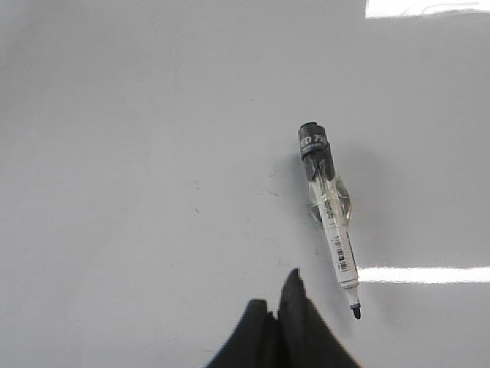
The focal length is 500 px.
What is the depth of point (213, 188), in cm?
37.0
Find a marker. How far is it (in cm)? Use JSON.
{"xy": [314, 144], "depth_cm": 33.9}
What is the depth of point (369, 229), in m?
0.359
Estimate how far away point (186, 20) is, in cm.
39.2
